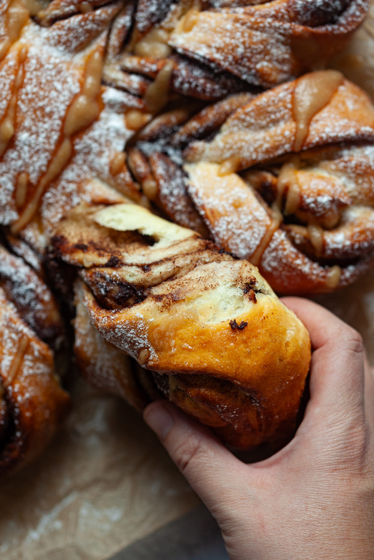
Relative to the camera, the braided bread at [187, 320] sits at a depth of 10.1 inches.
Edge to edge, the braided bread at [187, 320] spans 3.2 inches.
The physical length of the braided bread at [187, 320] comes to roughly 5.5 inches.
